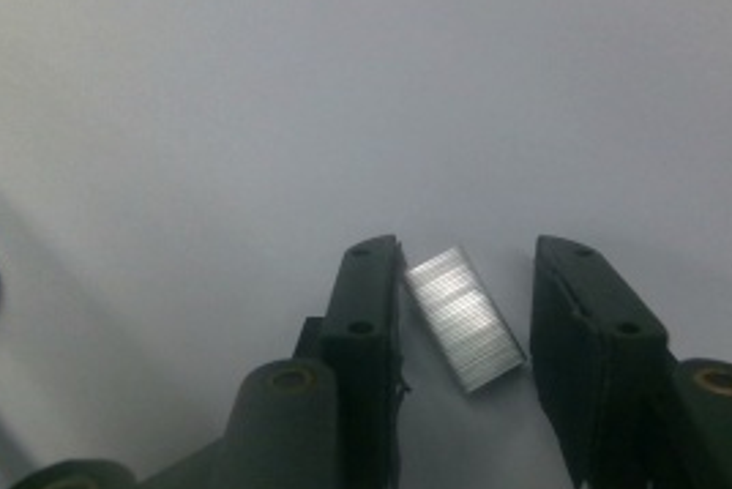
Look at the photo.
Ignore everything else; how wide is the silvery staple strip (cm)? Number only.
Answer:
1.1
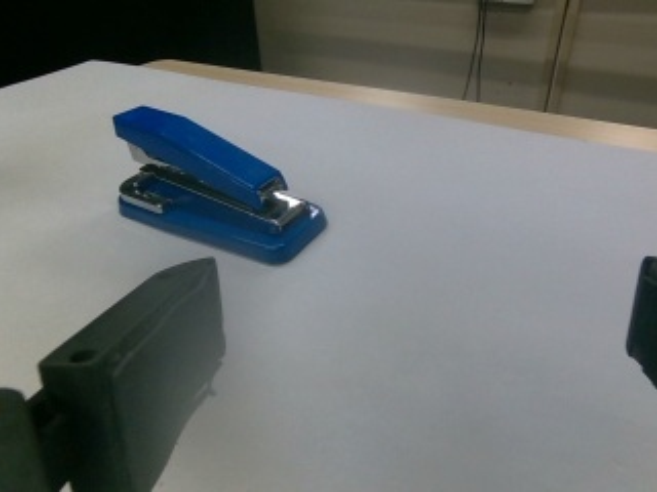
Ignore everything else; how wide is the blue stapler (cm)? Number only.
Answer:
5.7
